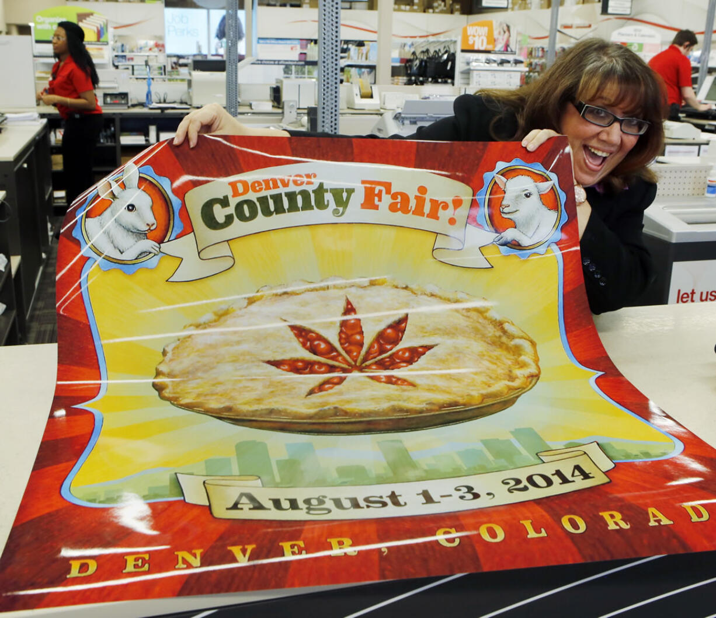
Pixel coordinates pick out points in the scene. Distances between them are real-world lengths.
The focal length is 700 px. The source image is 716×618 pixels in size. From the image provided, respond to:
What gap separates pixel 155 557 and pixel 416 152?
36.1 inches

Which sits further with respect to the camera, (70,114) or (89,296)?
(70,114)

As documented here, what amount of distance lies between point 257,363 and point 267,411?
0.13 meters

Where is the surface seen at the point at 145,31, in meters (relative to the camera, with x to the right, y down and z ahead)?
(-4.08, -5.33, 13.35)

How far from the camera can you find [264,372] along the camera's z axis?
1.10 metres

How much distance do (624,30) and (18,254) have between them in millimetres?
9074

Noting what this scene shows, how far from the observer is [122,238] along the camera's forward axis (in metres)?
1.22

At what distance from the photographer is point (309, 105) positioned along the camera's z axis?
5496 mm

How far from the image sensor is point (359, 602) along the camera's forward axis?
2.41 ft

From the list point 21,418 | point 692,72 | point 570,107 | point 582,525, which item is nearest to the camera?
point 582,525

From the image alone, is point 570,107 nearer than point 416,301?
No

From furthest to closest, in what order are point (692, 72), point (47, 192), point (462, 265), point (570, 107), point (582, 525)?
1. point (692, 72)
2. point (47, 192)
3. point (570, 107)
4. point (462, 265)
5. point (582, 525)

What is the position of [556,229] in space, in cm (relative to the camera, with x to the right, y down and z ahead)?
(38, -15, 134)

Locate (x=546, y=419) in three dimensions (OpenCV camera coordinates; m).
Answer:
(0.28, 0.16, 1.03)

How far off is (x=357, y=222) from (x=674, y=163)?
2.32 meters

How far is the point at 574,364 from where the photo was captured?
3.89ft

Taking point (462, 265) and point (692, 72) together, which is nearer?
point (462, 265)

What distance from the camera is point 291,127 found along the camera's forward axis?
4.80 m

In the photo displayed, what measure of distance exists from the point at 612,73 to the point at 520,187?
15.5 inches

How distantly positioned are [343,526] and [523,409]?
39 centimetres

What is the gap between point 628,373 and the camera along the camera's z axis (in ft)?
4.27

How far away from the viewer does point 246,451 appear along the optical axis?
919mm

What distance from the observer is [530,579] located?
764mm
